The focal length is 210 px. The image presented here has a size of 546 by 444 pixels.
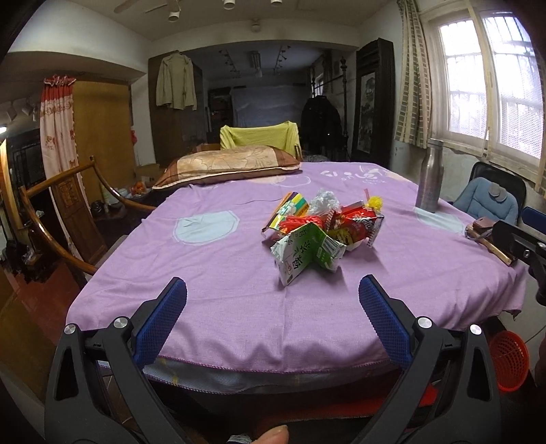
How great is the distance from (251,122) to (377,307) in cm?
549.4

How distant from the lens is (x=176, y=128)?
219.3cm

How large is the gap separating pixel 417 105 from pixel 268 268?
5.532 ft

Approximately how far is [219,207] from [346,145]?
2501 mm

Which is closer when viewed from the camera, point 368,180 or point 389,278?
point 389,278

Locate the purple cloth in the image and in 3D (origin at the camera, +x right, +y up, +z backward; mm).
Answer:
[212, 273], at (-99, -88, -320)

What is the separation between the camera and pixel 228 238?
1.377ft

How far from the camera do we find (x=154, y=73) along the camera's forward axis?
1810 millimetres

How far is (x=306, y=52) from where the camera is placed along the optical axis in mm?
3051

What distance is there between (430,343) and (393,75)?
2.267 meters

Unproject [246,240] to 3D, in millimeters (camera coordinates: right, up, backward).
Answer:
(-53, -43, -411)

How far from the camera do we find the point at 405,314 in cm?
7.1

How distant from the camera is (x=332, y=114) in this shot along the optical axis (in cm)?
243.9

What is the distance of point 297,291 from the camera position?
0.275 metres

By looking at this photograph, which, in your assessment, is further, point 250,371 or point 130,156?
point 130,156

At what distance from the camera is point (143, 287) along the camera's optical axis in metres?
0.274

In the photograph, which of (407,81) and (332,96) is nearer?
(407,81)

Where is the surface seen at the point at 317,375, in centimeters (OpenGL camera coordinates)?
(4.8, -17.1, -18.0)
